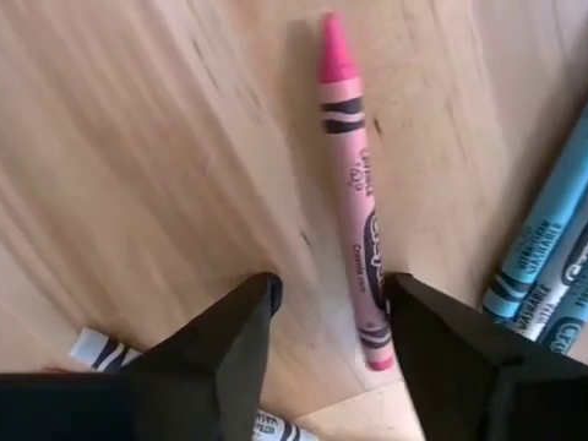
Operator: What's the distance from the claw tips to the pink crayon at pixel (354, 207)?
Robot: 27mm.
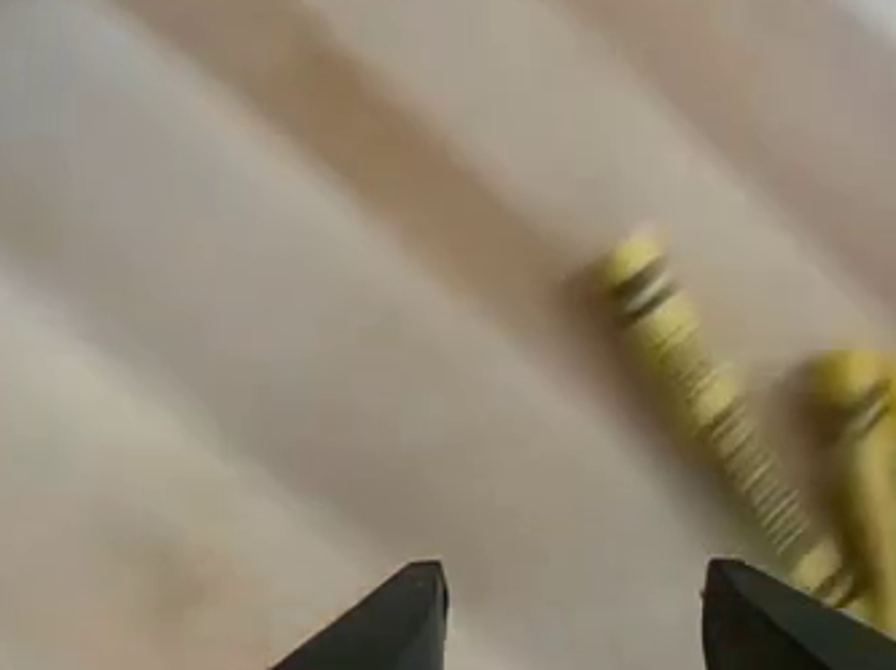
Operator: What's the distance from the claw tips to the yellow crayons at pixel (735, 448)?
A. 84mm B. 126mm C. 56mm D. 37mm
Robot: C
